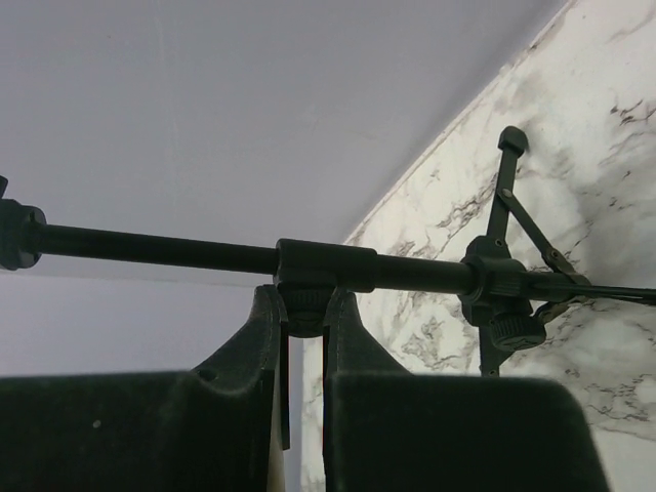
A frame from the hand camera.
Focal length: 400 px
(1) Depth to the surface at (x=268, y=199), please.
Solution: Around 19.1 in
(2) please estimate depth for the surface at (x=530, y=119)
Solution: Around 9.9 in
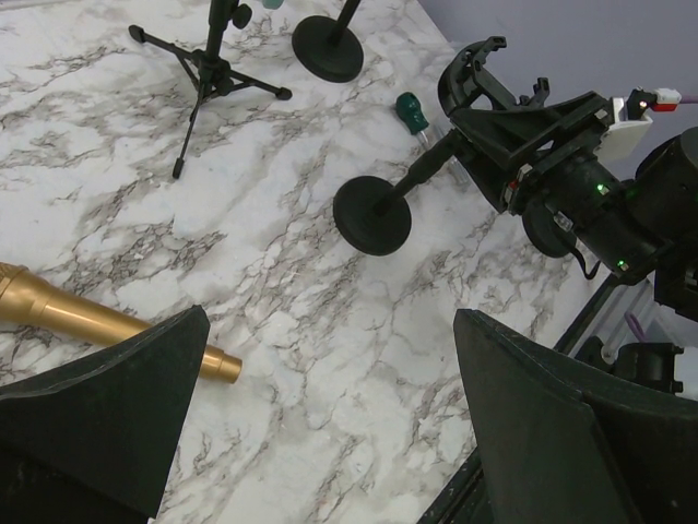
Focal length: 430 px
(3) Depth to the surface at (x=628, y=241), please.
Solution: Around 13.1 in
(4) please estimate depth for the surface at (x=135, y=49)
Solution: Around 19.9 in
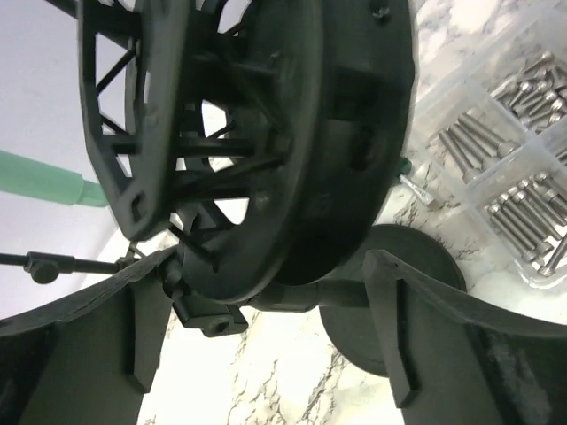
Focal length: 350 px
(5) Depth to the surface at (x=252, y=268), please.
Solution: Around 3.5 in
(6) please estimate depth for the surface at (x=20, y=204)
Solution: Around 18.7 in
